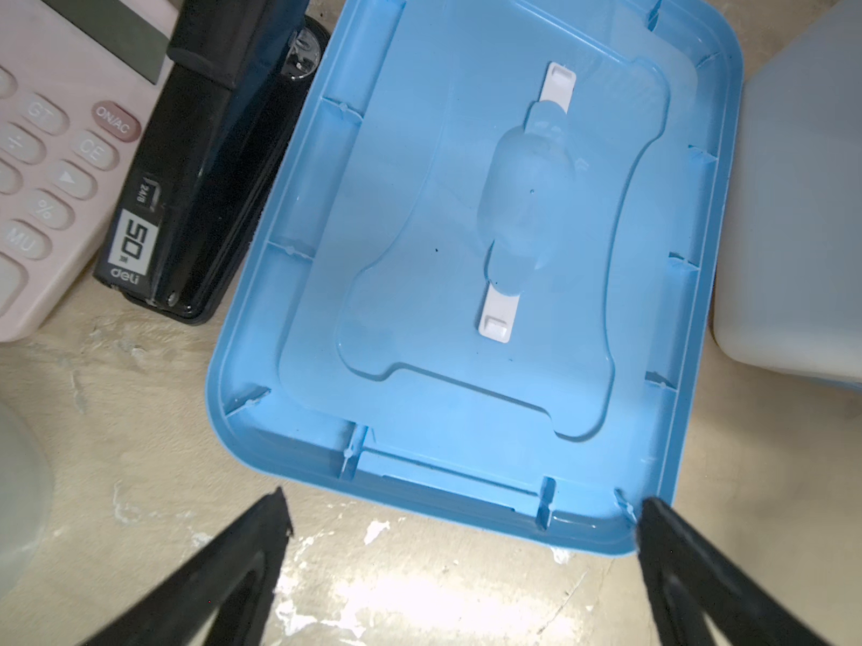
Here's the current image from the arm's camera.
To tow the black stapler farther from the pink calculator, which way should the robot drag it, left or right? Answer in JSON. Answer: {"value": "right"}
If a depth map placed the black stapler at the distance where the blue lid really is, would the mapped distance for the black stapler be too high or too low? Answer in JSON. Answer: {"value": "too high"}
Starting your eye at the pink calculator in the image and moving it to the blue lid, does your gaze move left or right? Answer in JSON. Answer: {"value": "right"}
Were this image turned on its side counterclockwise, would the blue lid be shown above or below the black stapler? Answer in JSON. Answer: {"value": "above"}
